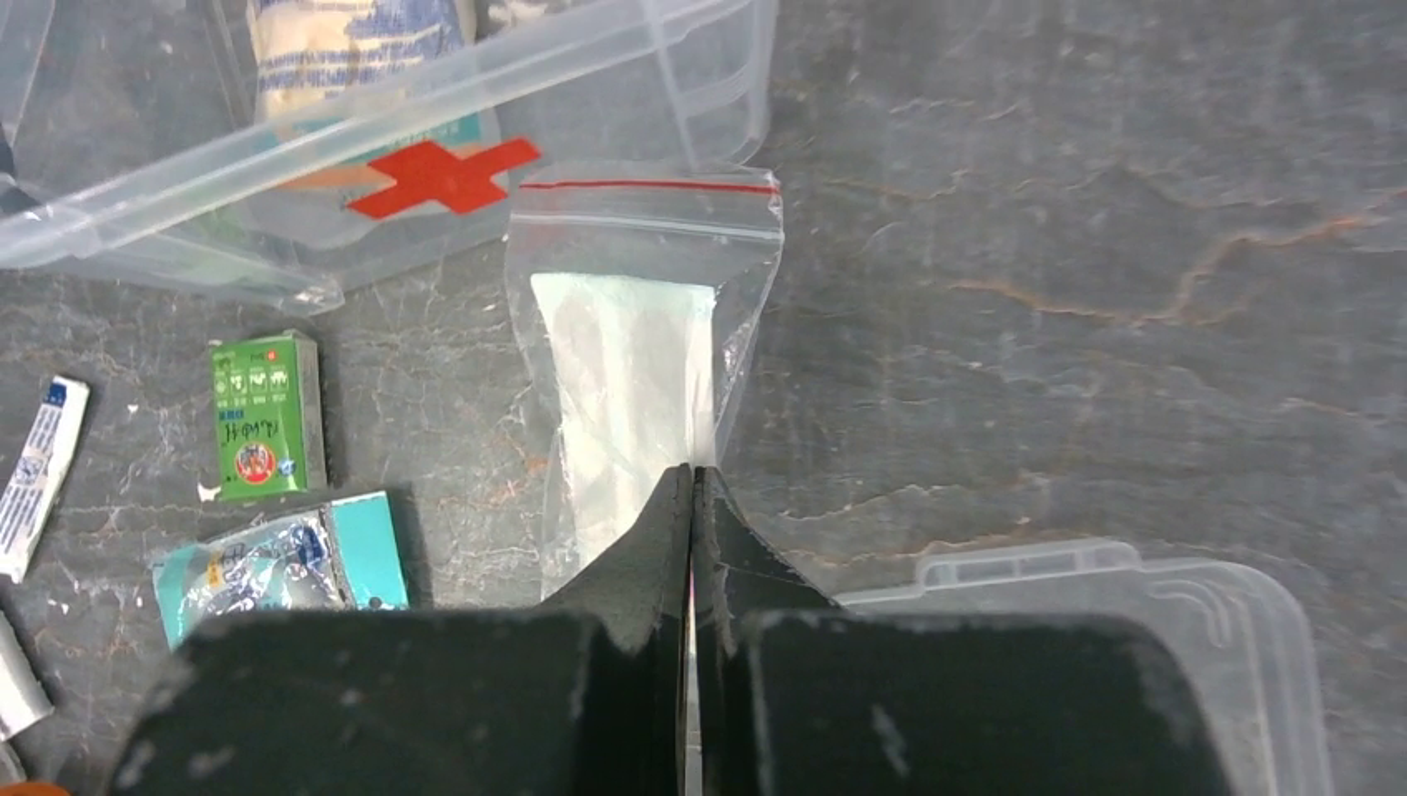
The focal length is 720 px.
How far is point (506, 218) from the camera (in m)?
0.257
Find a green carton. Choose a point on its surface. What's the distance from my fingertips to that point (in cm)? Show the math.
Where the fingertips would meet: at (692, 481), depth ~ 15.0 cm
Green carton: at (266, 368), depth ~ 25.9 cm
Ahead = object depth - fingertip depth = 25.9 - 15.0 = 10.9 cm
Right of the fingertips ~ -15.6 cm
Down from the fingertips ~ -2.8 cm
Distance = sqrt(ahead**2 + right**2 + down**2) = sqrt(10.9**2 + (-15.6)**2 + (-2.8)**2) = 19.2 cm
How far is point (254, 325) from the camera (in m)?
0.280
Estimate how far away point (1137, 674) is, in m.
0.032
